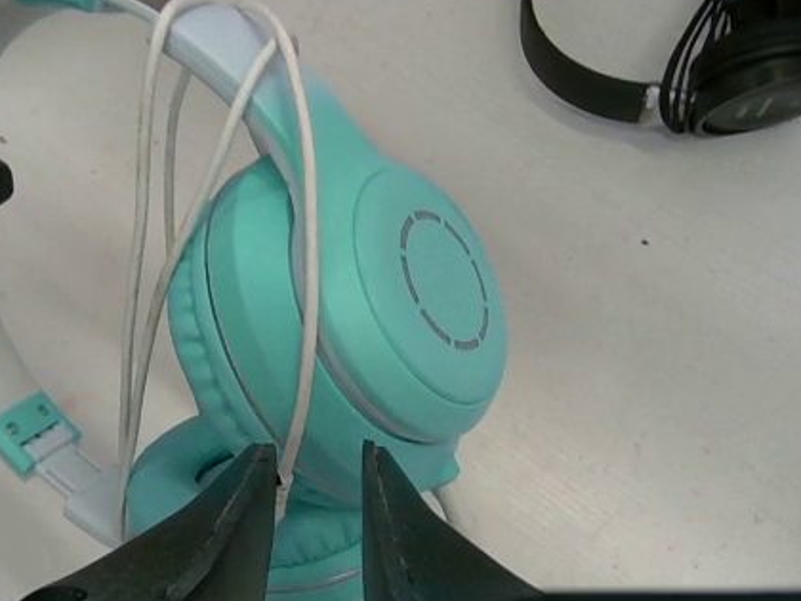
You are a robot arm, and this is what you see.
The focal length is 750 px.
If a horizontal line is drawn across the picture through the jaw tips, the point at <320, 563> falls below it.
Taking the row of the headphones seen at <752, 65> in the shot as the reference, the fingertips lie below it.
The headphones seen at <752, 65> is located 328mm from the end effector's fingertips.
